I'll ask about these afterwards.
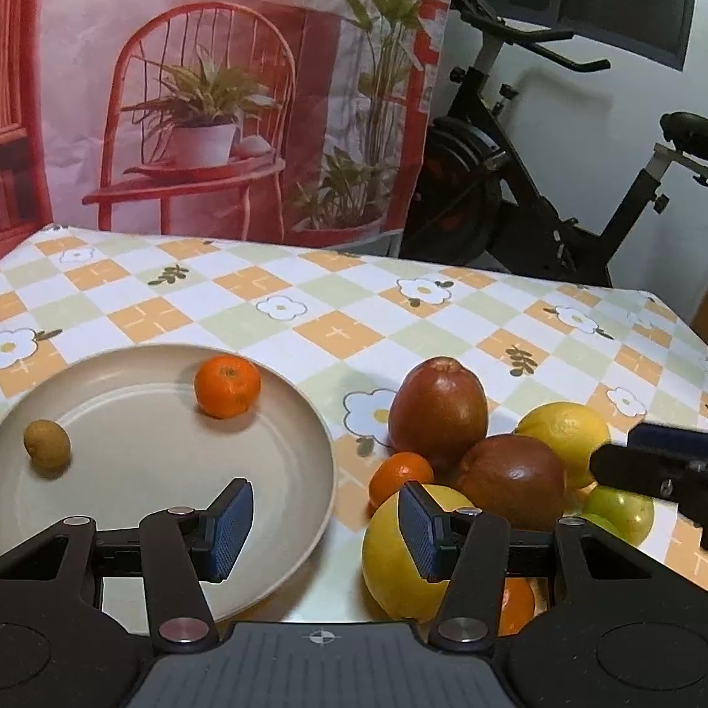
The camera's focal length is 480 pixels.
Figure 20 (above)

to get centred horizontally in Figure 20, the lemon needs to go left.
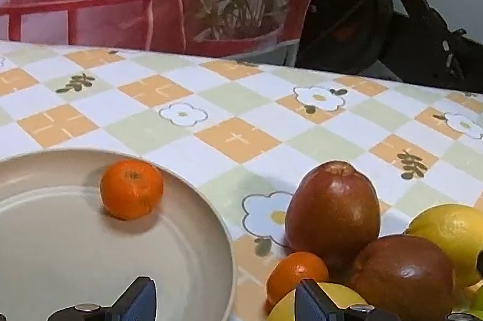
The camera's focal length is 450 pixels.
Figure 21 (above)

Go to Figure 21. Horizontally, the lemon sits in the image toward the right.
